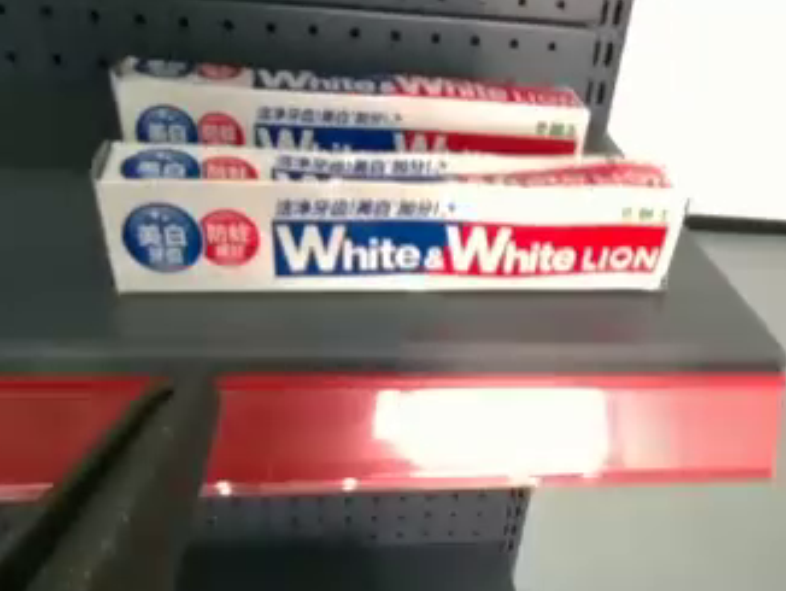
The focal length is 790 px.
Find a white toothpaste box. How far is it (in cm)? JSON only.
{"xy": [191, 104], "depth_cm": 34.3}
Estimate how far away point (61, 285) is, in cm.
28.8
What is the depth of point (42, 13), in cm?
44.1
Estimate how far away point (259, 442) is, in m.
0.266
